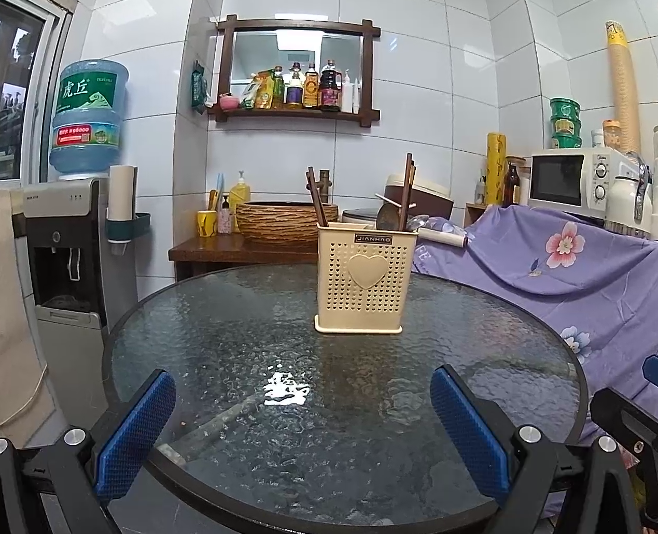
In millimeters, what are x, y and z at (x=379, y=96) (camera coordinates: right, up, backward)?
(253, 817, -1355)

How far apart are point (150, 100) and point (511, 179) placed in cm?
146.5

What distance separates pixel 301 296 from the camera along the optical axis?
624 millimetres

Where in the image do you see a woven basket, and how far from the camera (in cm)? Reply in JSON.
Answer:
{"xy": [287, 222], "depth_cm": 102.9}

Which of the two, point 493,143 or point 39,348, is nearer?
point 39,348

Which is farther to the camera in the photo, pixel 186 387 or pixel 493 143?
pixel 493 143

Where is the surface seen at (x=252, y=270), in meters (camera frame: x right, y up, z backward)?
(-0.192, -0.009, -0.784)

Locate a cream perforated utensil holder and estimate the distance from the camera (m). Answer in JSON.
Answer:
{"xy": [365, 278], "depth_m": 0.447}

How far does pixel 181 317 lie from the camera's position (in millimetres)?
473

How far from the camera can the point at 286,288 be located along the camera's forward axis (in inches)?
26.29

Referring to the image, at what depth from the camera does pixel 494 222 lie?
1210 mm

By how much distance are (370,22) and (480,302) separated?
1.41m

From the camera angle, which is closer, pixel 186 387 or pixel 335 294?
pixel 186 387

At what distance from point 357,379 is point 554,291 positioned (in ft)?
2.47

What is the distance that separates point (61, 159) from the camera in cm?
69.3

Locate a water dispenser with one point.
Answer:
[66,250]

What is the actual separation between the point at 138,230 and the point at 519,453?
41.31 inches

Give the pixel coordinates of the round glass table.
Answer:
[253, 344]

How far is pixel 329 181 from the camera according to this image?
137.2 centimetres

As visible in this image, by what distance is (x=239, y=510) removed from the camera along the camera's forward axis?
16.0cm

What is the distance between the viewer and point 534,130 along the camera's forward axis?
45.34 inches
